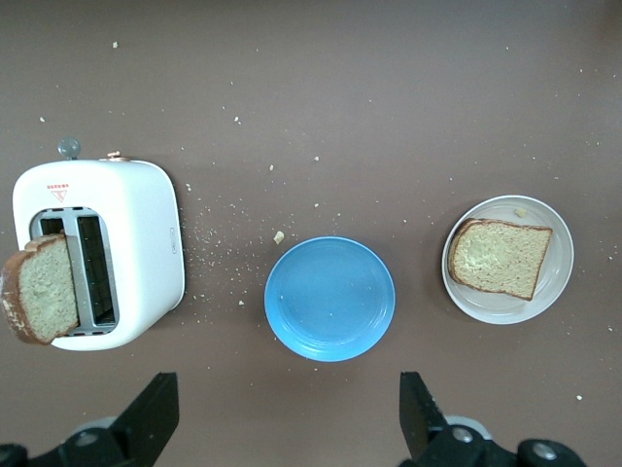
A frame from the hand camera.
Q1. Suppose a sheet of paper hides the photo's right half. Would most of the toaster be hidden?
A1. no

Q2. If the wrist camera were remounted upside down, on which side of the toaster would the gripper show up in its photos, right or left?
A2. left

